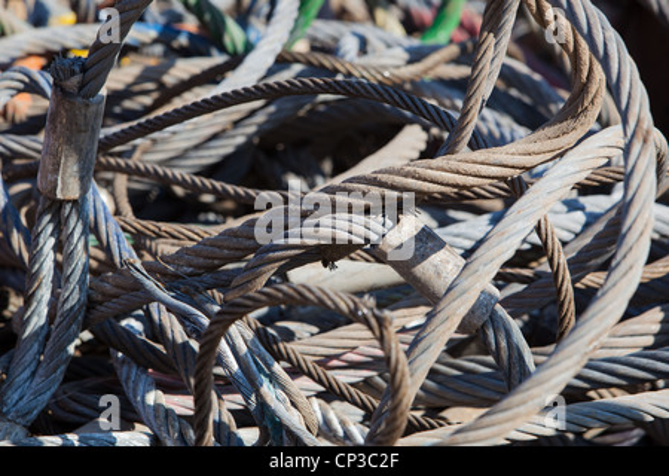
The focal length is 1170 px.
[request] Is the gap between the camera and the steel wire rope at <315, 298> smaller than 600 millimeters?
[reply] No
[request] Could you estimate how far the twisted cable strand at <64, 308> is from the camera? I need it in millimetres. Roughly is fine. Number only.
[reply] 945
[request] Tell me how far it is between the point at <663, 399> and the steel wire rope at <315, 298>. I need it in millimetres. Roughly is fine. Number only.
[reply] 336
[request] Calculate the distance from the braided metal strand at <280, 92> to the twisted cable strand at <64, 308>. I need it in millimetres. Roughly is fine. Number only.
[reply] 273
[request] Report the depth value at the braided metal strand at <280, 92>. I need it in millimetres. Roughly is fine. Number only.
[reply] 1048
